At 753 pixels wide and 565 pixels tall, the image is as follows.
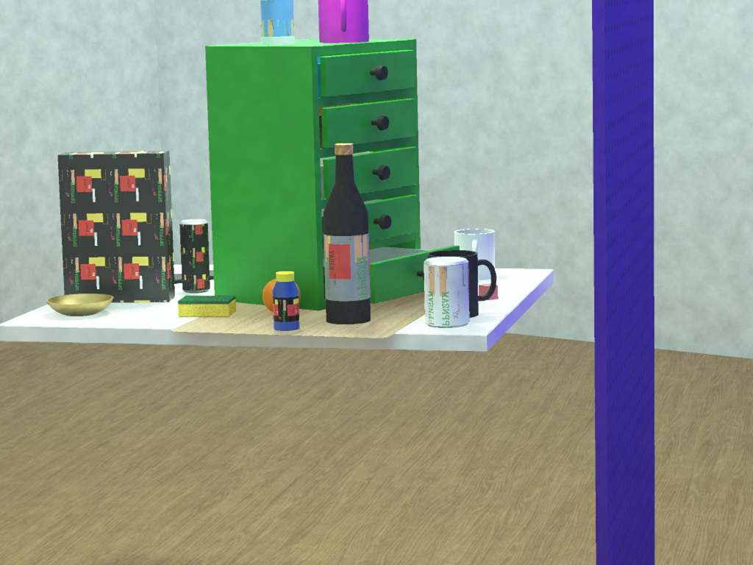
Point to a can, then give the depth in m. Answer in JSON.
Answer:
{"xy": [446, 292], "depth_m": 3.288}

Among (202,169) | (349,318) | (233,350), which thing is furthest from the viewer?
(202,169)

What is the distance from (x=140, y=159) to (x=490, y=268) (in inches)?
26.56

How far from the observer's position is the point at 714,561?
4.159m

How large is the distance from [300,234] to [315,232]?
0.110ft

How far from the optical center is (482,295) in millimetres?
3581

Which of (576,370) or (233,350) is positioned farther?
(233,350)

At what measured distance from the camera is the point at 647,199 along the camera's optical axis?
12.289 feet

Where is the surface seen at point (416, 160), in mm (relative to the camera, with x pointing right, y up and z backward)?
(74, 226, -3705)

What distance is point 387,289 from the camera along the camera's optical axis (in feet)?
11.421

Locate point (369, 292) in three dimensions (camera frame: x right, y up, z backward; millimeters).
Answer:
(-12, -17, -3378)

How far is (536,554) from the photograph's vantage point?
13.916ft

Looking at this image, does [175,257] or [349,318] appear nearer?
[349,318]

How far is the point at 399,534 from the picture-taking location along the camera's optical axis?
4416 millimetres

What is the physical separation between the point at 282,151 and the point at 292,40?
0.690 feet

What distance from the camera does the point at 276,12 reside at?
11.584 feet

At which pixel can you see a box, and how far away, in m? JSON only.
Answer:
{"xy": [117, 224], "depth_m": 3.619}

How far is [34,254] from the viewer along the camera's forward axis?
7.196m

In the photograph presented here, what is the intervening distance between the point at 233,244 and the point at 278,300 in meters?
0.323
